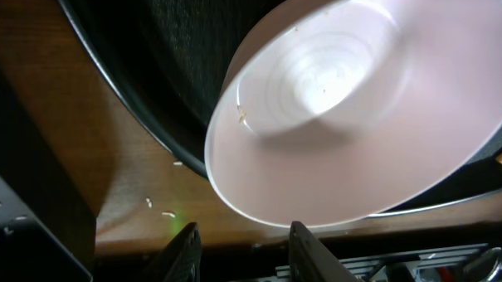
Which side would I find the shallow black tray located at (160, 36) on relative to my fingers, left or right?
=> left
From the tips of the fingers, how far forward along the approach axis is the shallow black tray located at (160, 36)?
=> 4.9 cm
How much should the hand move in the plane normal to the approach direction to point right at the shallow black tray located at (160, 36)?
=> left: 3.5 cm, up: 6.2 cm
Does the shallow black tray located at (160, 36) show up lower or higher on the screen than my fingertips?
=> higher
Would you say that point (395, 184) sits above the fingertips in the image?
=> yes
